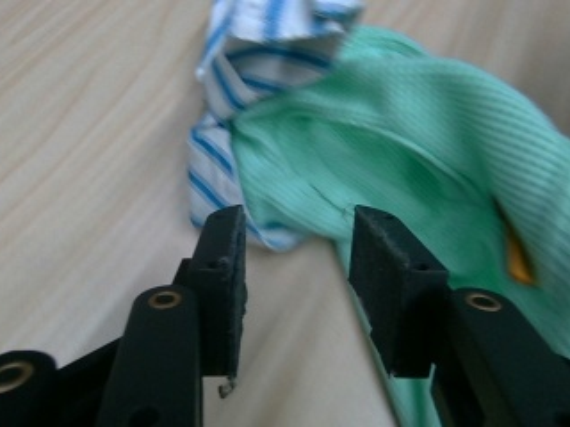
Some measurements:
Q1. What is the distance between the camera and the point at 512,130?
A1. Approx. 5.1 inches

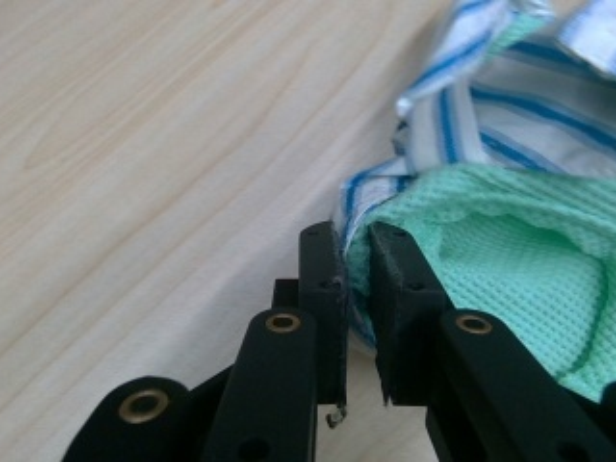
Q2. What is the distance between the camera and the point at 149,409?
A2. Approx. 2.3 inches

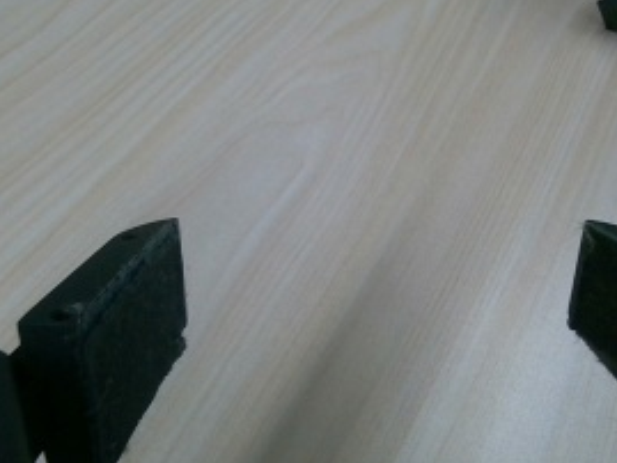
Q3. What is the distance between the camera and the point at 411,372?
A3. Approx. 6.6 inches

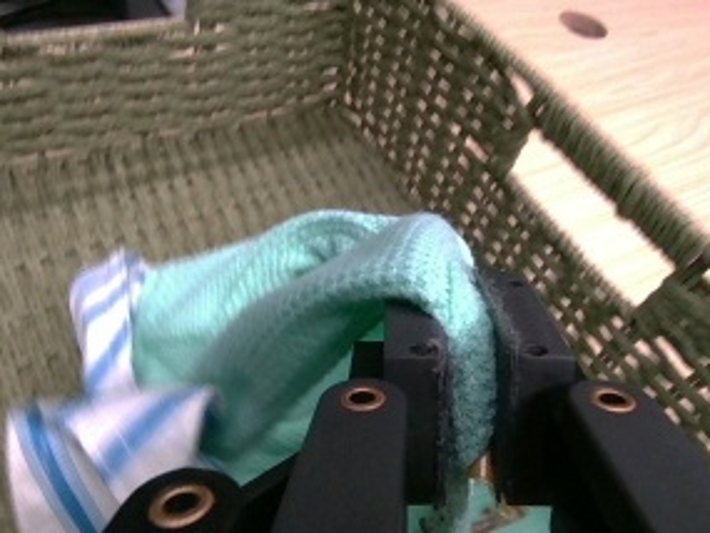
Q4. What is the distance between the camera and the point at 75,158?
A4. Approx. 11.8 inches

